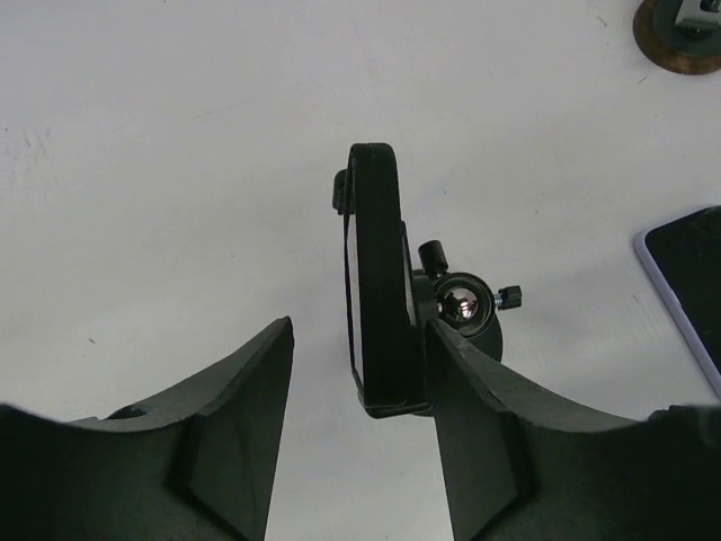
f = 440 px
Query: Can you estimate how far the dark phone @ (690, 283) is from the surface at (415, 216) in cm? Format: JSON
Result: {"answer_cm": 21.7}
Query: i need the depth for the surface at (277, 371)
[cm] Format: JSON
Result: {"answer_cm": 12.0}
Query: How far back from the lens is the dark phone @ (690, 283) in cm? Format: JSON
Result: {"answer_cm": 33.4}
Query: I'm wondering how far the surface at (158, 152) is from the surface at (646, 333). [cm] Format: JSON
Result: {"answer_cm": 43.8}
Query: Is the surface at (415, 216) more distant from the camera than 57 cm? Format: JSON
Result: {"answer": false}
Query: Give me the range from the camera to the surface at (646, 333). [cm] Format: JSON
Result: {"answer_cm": 33.8}
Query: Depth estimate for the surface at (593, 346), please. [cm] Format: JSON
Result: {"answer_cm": 33.8}
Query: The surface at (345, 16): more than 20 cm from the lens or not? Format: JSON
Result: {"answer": true}
